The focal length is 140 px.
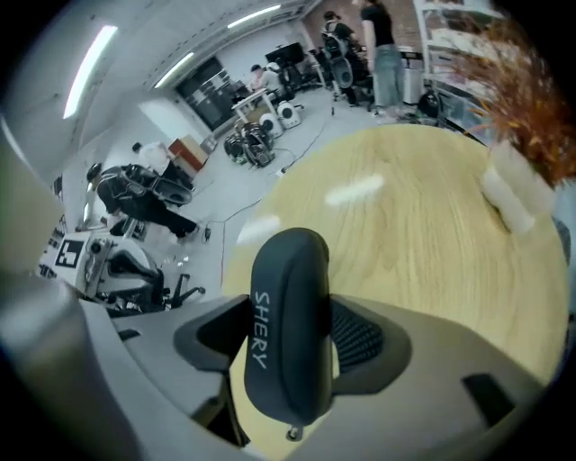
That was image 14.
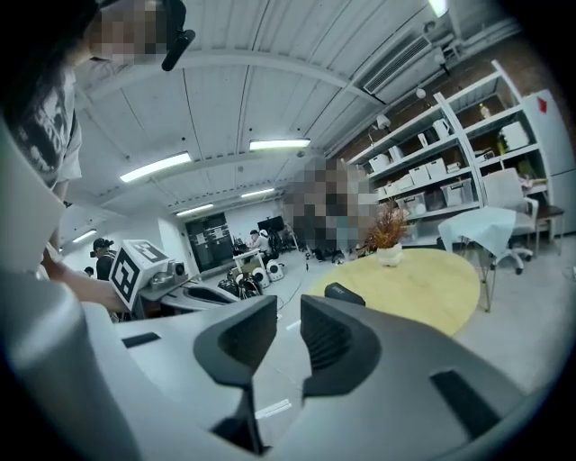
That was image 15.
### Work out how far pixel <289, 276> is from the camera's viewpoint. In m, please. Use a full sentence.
From the viewpoint of this photo, pixel <289, 276> is 2.78 metres away.

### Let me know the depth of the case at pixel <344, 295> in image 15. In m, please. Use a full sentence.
The case at pixel <344, 295> in image 15 sits 0.33 metres from the camera.

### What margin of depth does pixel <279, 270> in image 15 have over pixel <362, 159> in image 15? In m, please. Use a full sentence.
The depth gap between pixel <362, 159> in image 15 and the farther pixel <279, 270> in image 15 is 0.56 metres.

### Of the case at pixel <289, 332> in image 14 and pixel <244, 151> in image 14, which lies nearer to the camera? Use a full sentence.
Measured from the camera, the closer of the case at pixel <289, 332> in image 14 and pixel <244, 151> in image 14 is the case at pixel <289, 332> in image 14.

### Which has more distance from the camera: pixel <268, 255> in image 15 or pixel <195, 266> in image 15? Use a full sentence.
Seen from the camera, of pixel <195, 266> in image 15 and pixel <268, 255> in image 15 the further one is pixel <195, 266> in image 15.

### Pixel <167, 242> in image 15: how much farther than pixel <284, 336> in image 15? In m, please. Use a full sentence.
The camera's distance to pixel <167, 242> in image 15 is greater than its distance to pixel <284, 336> in image 15 by 1.91 metres.

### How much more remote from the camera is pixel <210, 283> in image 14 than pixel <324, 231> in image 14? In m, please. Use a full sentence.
Subtracting the depth of pixel <324, 231> in image 14 from that of pixel <210, 283> in image 14 gives 1.01 metres.

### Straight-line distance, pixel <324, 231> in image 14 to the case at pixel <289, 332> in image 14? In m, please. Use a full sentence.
The 3D distance between pixel <324, 231> in image 14 and the case at pixel <289, 332> in image 14 comes to 0.11 metres.

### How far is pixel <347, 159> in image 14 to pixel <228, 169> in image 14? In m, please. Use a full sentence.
Pixel <347, 159> in image 14 and pixel <228, 169> in image 14 sit about 2.40 metres from each other.

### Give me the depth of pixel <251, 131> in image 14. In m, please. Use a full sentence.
Pixel <251, 131> in image 14 appears at a camera distance of 1.45 metres.

